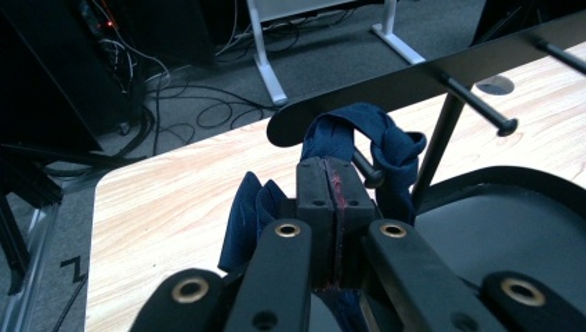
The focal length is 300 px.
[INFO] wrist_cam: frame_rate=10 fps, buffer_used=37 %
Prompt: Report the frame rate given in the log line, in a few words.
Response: 10 fps

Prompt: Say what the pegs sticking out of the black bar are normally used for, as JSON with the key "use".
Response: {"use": "hanging things up"}

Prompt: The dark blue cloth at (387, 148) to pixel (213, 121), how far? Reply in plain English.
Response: Around 140 centimetres.

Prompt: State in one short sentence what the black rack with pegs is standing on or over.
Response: The black rack is over the light wooden tabletop.

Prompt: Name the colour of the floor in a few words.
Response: Dark grey

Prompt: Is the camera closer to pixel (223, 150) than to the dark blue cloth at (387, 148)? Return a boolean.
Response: False

